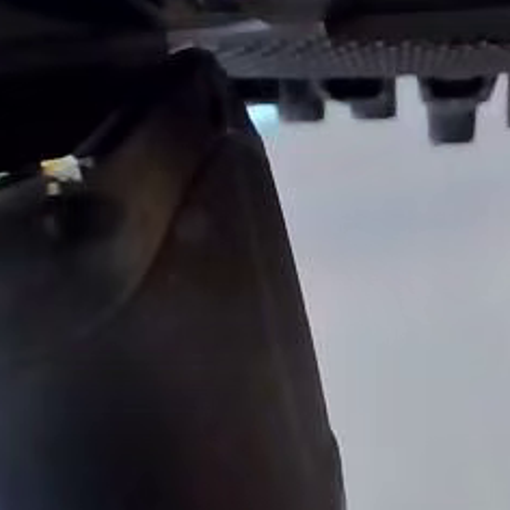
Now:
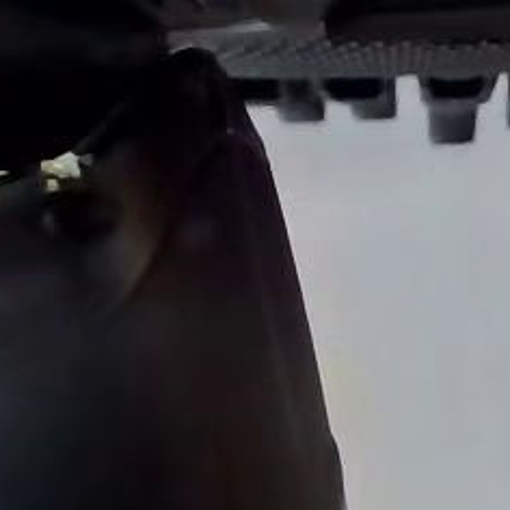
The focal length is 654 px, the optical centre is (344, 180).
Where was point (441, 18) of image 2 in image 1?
on the gripper
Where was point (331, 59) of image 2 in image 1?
on the gripper
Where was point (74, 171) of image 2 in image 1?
on the gripper
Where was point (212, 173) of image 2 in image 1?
on the gripper
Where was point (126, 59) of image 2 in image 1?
on the gripper
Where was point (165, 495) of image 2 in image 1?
on the gripper
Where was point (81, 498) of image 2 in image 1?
on the gripper
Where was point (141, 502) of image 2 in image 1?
on the gripper
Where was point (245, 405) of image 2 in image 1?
on the gripper
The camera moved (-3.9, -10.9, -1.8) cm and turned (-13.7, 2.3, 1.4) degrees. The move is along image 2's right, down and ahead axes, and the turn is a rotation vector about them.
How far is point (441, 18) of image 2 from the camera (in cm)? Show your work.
Match in image 1: it moves with the camera, so can't triangulate
Depth ≈ 7.5 cm
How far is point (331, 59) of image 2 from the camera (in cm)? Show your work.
Match in image 1: it moves with the camera, so can't triangulate
Depth ≈ 8.7 cm
